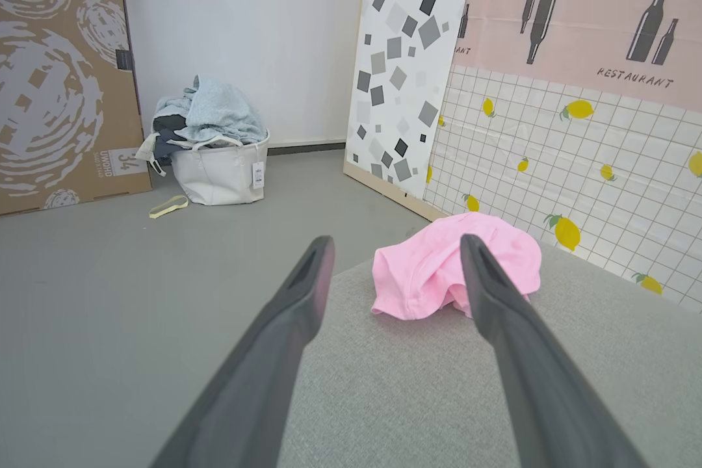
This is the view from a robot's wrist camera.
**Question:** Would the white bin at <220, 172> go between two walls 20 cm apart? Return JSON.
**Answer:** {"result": false}

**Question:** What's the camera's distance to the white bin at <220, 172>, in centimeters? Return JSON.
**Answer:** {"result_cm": 124.5}

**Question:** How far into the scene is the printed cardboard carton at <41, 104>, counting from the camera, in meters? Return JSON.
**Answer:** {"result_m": 1.028}

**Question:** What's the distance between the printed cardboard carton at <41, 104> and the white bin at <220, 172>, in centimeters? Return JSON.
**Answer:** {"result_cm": 61.5}

